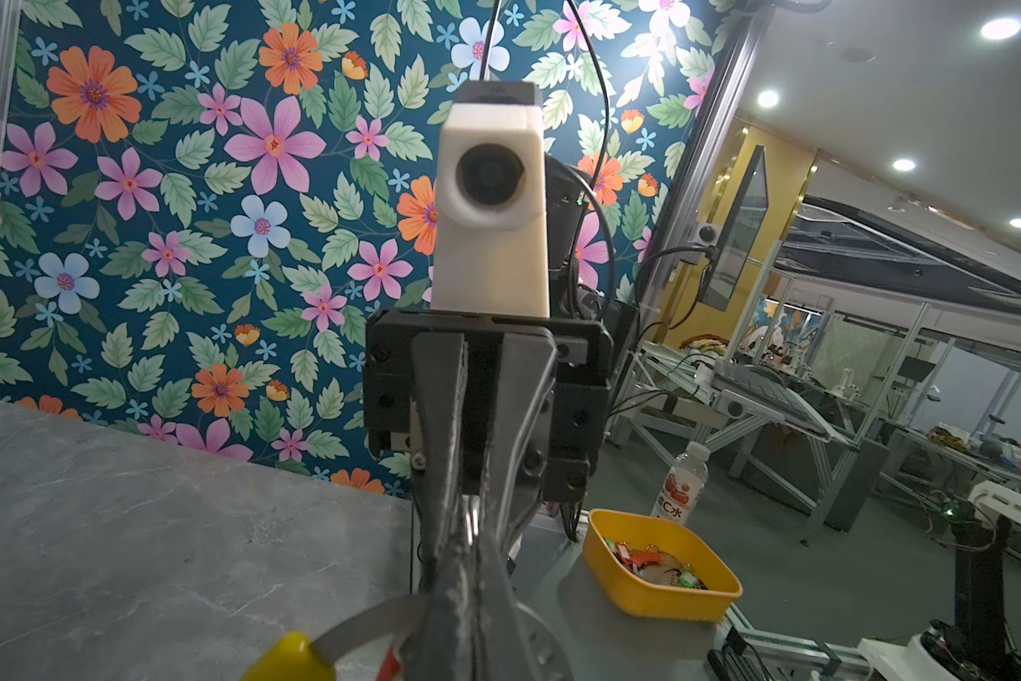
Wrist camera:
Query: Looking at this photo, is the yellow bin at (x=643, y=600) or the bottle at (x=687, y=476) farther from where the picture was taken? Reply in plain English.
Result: Out of the yellow bin at (x=643, y=600) and the bottle at (x=687, y=476), the one further from the camera is the bottle.
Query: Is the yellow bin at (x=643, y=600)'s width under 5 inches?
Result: nope
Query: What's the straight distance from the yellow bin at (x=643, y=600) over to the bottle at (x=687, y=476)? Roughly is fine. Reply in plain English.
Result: The segment joining the yellow bin at (x=643, y=600) and the bottle at (x=687, y=476) has a length of 30 centimeters.
